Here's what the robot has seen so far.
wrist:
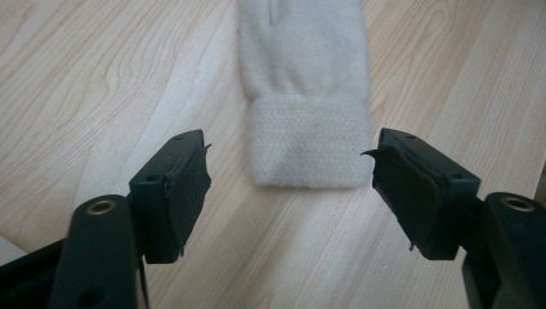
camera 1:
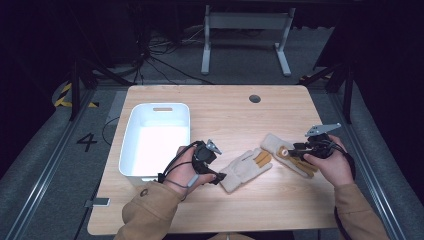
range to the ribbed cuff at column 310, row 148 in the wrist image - 16.2 centimetres.
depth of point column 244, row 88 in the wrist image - 18.2 centimetres.
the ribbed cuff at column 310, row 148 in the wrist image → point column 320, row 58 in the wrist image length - 5.5 centimetres.
